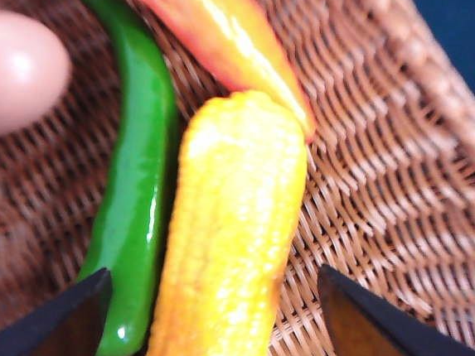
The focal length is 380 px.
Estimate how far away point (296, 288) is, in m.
0.172
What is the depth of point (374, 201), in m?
0.166
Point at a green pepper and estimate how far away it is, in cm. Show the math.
Pixel: (139, 194)
Edge pixels: (126, 4), (131, 354)
Size in the image = sqrt((131 - 126)^2 + (354 - 4)^2) = 350 px
Physical size ≈ 14.0 cm
Distance = focal length * physical size / size in the image = 380 * 14.0 / 350 = 15.2 cm
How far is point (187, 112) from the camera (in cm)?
18.0
